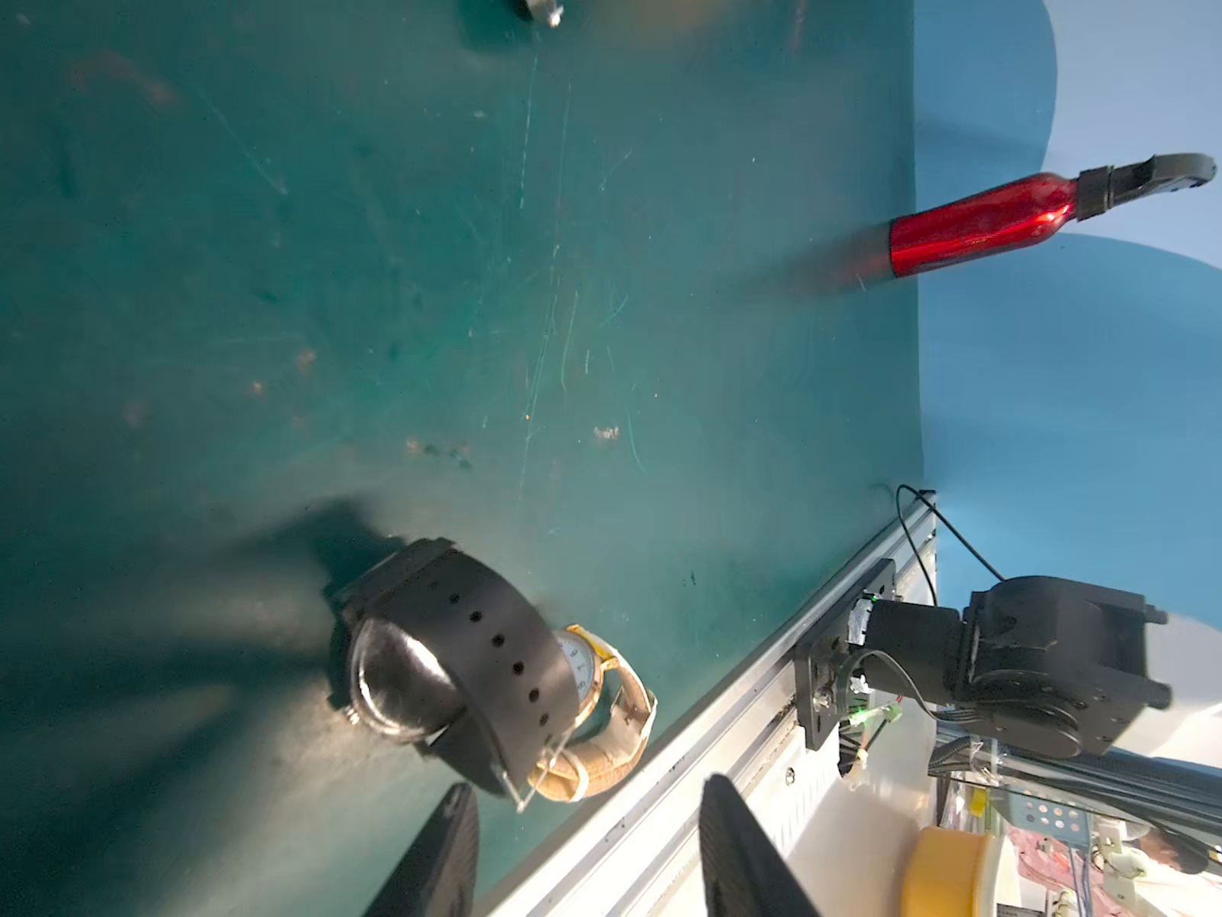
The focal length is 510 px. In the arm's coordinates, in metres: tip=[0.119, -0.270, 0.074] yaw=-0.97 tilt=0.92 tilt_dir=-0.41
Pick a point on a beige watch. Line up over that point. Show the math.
Beige watch: at (596, 762)
Spot straight below the gripper: (541, 742)
Gap right in the picture ≈ 0.057 m
Gap up in the picture ≈ -0.041 m
Picture right, in the arm's axes = (cos(yaw), sin(yaw)) = (cos(-0.97), sin(-0.97)) = (0.565, -0.825)
Picture up, in the arm's axes = (-sin(yaw), cos(yaw)) = (0.825, 0.565)
Move = gap right · picture right + gap up · picture up = 0.057 · (0.565, -0.825) + (-0.041) · (0.825, 0.565) = (-0.002, -0.070) m
Goal = tip + move = (0.119, -0.270) + (-0.002, -0.070) = (0.117, -0.340) m
Length of the move = √((-0.002)² + (-0.070)²) = 0.070 m
Lined up before moving (within 0.02 m)? 0.070 ≥ 0.02, so no
